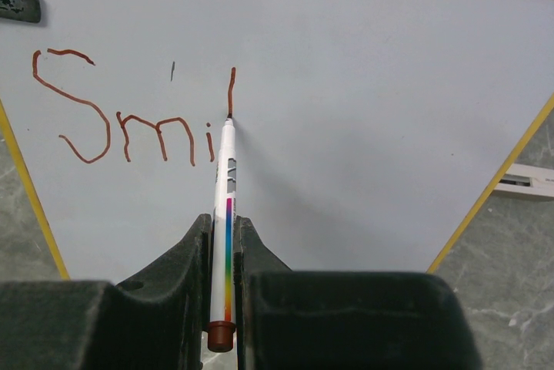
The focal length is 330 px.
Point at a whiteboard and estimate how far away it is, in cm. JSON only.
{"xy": [393, 92], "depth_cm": 20.2}
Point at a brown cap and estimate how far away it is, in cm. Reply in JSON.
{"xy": [221, 327], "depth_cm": 10.4}
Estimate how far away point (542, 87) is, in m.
0.207
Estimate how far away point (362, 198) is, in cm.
25.6
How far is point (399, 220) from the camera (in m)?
0.274
